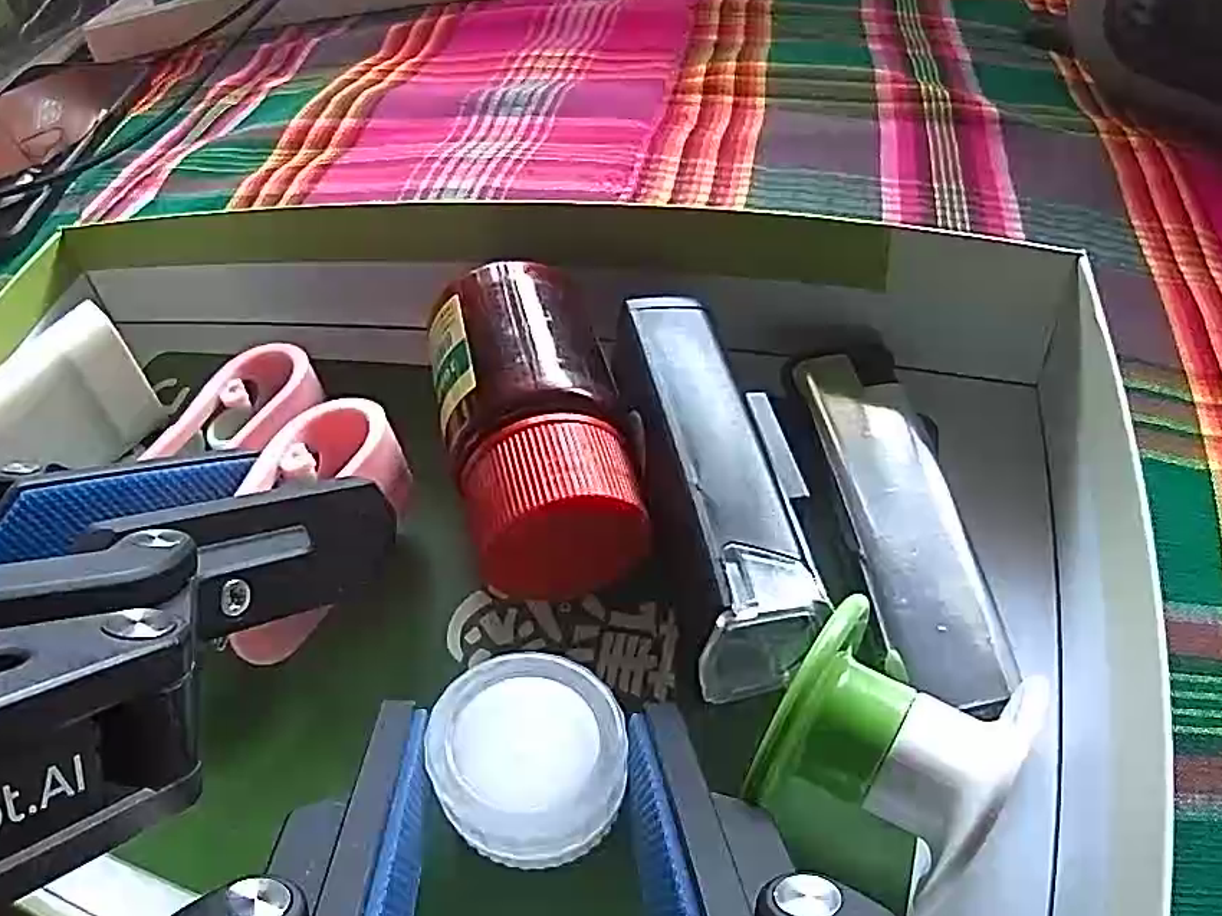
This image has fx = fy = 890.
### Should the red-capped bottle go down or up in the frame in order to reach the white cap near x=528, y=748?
Down

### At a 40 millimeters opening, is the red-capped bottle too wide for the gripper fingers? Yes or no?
No

